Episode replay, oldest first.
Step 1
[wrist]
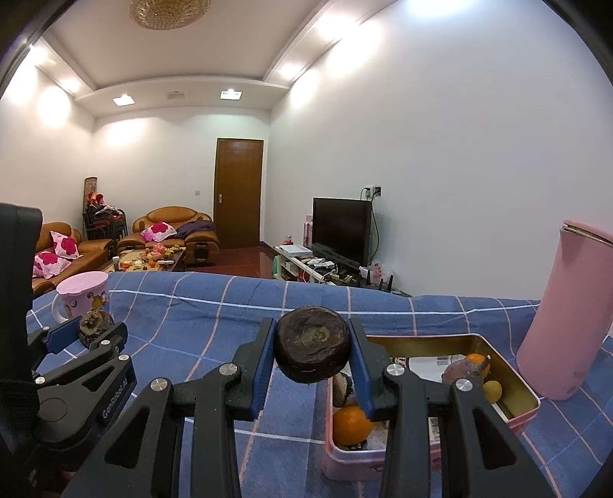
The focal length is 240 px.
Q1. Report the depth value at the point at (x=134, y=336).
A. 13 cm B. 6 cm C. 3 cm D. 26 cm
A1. D.

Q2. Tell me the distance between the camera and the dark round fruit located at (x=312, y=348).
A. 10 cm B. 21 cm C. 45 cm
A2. A.

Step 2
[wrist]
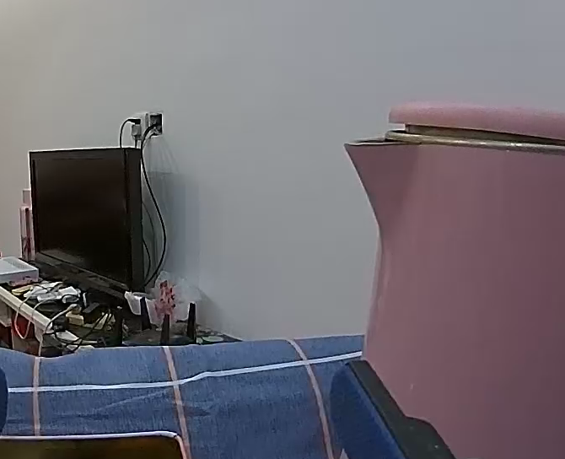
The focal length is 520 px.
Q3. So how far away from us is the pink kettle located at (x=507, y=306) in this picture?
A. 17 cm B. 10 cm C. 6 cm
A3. A.

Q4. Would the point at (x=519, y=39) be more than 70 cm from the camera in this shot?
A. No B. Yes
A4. B.

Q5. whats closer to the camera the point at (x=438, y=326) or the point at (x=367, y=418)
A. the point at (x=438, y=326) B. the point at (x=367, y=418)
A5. B.

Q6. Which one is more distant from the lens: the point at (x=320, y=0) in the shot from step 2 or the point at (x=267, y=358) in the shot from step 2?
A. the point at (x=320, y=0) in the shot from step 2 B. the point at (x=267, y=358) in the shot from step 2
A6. A.

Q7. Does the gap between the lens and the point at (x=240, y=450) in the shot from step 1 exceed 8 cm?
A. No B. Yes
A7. B.

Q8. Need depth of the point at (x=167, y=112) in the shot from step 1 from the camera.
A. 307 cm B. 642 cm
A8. A.

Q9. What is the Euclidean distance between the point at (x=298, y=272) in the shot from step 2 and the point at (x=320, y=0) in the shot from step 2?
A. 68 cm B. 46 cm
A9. A.

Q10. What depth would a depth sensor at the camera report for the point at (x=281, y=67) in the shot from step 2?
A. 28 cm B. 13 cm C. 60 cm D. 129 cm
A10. D.

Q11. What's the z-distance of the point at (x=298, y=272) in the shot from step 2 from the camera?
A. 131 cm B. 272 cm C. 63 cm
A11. A.

